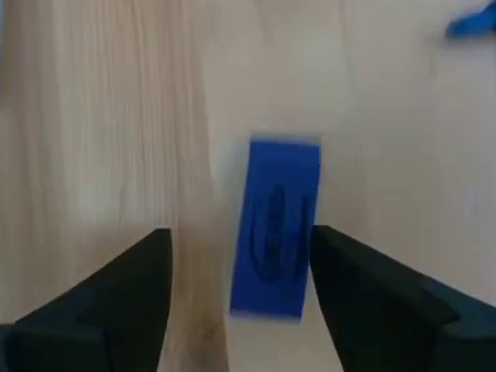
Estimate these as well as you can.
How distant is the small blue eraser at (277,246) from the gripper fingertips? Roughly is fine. 1 cm
